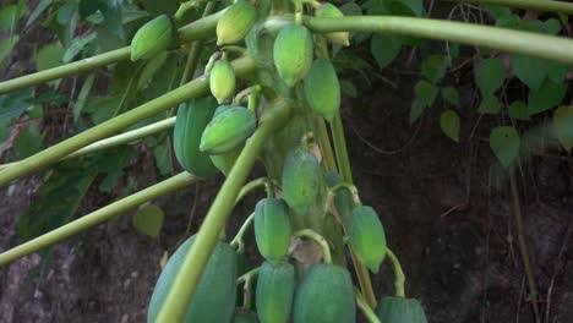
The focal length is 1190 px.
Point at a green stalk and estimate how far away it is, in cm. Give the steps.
Pixel: (397, 274)
Endpoints: (387, 247), (403, 296)
Size in the image = √((403 - 387)² + (296 - 247)²) = 52 px
Physical size ≈ 8.9 cm
Depth = focal length × physical size / size in the image = 1190 × 8.9 / 52 = 203.7 cm
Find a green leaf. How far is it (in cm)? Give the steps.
Pixel: (505, 144)
Endpoints: (501, 126), (508, 165)
Size in the image = √((508 - 501)² + (165 - 126)²) = 40 px
Physical size ≈ 10.8 cm
Depth = focal length × physical size / size in the image = 1190 × 10.8 / 40 = 321.3 cm
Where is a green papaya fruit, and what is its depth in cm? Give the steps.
Pixel: (192, 136)
Endpoints: (192, 173), (194, 99)
Size in the image = √((194 - 192)² + (173 - 99)²) = 74 px
Physical size ≈ 12.9 cm
Depth = focal length × physical size / size in the image = 1190 × 12.9 / 74 = 207.4 cm
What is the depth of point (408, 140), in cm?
373.9
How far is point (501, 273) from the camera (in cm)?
359.7
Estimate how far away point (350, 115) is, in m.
3.829
